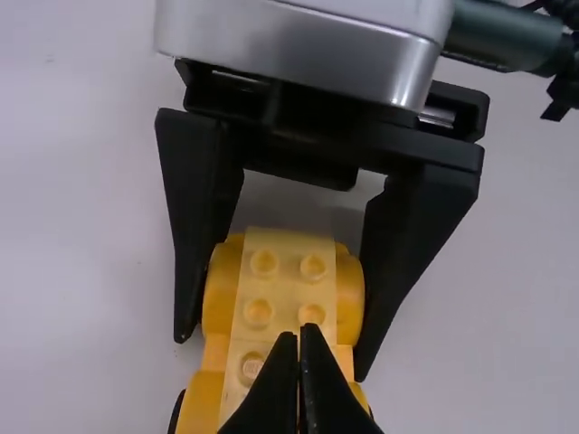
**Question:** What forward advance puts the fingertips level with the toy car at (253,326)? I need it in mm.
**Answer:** 11 mm

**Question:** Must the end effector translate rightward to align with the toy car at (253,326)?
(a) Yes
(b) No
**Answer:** b

